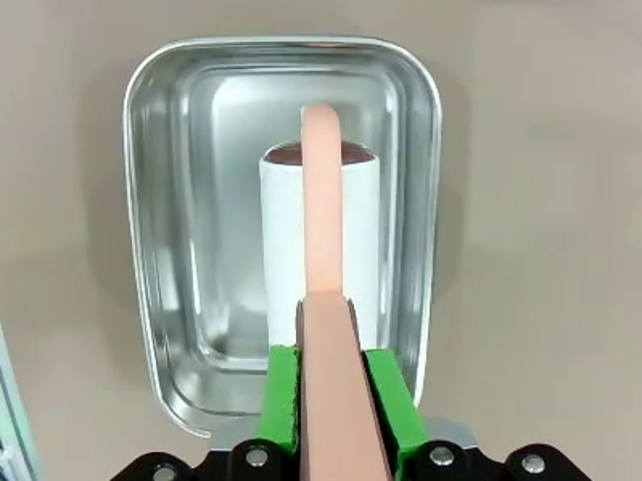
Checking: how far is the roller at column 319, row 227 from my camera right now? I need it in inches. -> 6.6
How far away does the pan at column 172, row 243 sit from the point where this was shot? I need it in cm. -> 28.6
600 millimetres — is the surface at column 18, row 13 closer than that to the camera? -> yes
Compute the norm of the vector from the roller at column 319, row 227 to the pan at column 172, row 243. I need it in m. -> 0.140
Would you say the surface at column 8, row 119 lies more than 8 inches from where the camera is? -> yes
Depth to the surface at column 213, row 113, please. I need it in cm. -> 27.9
